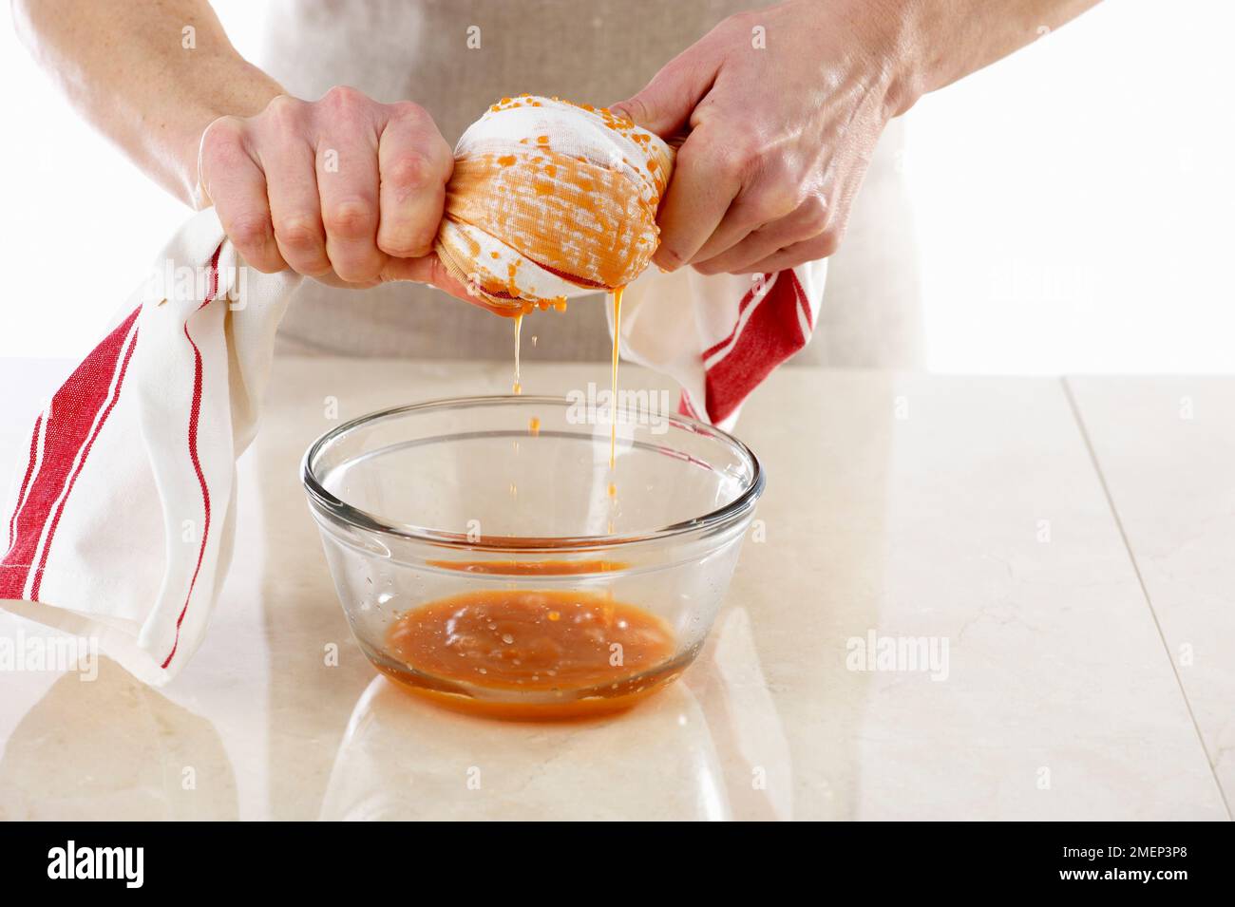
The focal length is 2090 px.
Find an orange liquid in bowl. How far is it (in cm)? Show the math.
Pixel: (531, 652)
Edges: (386, 651), (692, 655)
Apparent span = sqrt((692 - 386)^2 + (655 - 651)^2) = 306 px
Real span ≈ 12.0 cm
Distance from the camera = focal length * real span / apparent span = 2090 * 12.0 / 306 = 82.0 cm
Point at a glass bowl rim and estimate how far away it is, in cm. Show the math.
Pixel: (519, 542)
Edges: (300, 479), (760, 494)
Apparent span = sqrt((760 - 300)^2 + (494 - 479)^2) = 460 px
Real span ≈ 17.7 cm
Distance from the camera = focal length * real span / apparent span = 2090 * 17.7 / 460 = 80.4 cm
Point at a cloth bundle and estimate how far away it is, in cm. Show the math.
Pixel: (552, 201)
Edges: (439, 254), (671, 149)
Apparent span = sqrt((671 - 439)^2 + (254 - 149)^2) = 255 px
Real span ≈ 9.5 cm
Distance from the camera = focal length * real span / apparent span = 2090 * 9.5 / 255 = 77.9 cm
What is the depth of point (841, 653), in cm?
87.9
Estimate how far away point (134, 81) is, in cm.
95.0
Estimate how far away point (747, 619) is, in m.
0.911
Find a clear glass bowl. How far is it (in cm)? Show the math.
Pixel: (529, 544)
Edges: (325, 540), (740, 548)
Apparent span = sqrt((740 - 325)^2 + (548 - 540)^2) = 415 px
Real span ≈ 16.6 cm
Distance from the camera = focal length * real span / apparent span = 2090 * 16.6 / 415 = 83.6 cm
